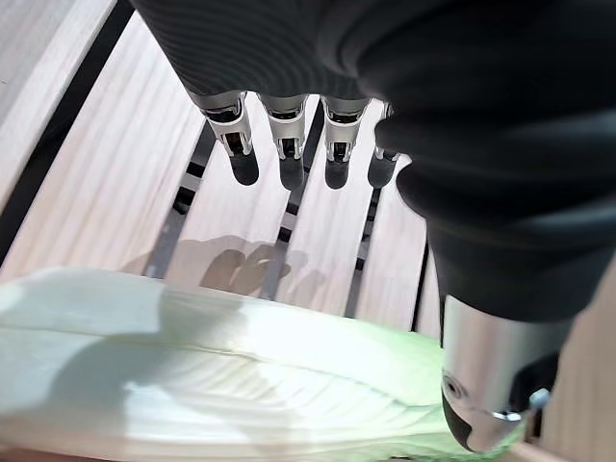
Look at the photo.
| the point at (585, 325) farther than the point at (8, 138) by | 6.4 centimetres |
